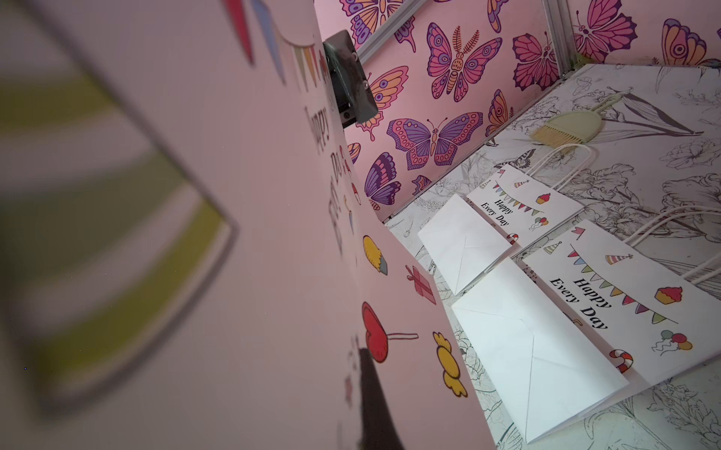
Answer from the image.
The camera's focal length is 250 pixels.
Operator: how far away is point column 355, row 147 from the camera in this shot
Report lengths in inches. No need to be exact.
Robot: About 30 inches from the camera.
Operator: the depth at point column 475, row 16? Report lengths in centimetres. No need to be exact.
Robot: Point column 475, row 16 sits about 64 centimetres away.
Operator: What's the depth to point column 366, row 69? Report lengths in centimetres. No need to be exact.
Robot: I'd say 66 centimetres.
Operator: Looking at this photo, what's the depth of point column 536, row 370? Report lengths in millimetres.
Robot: 364 millimetres or so.
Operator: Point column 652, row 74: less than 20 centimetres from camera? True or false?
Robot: false
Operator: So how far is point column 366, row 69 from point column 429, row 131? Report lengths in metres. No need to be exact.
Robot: About 0.25 metres, straight-line.
